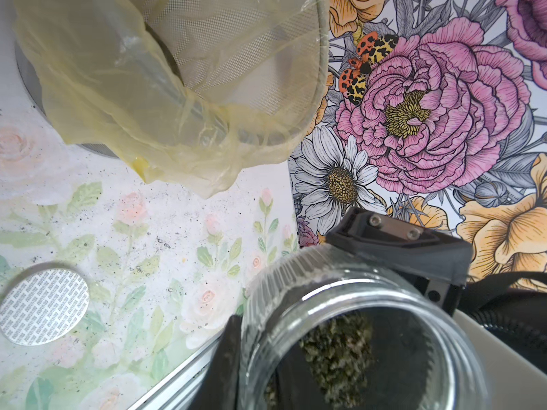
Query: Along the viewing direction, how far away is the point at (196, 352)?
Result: approximately 44.1 cm
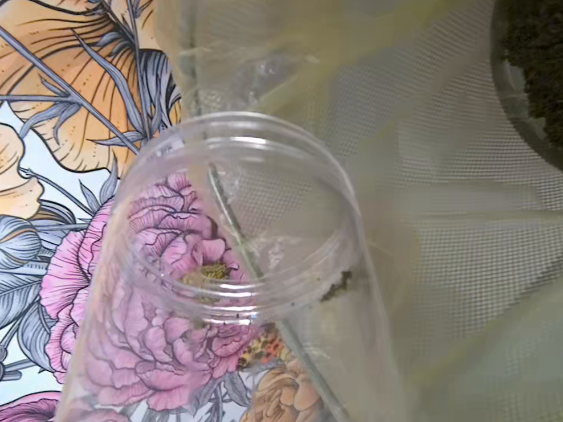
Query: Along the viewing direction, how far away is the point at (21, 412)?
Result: approximately 39.7 cm
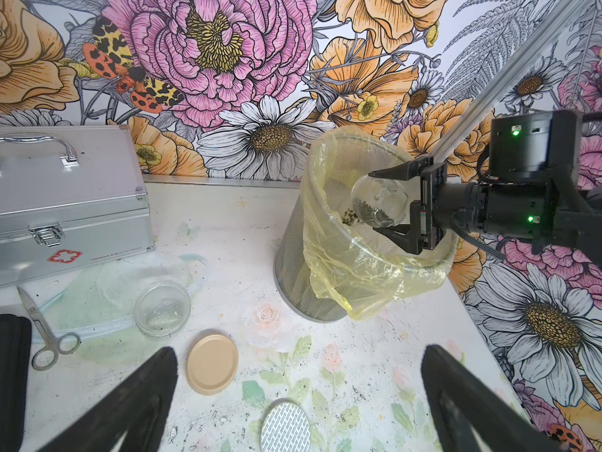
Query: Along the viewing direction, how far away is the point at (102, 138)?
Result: approximately 40.8 cm
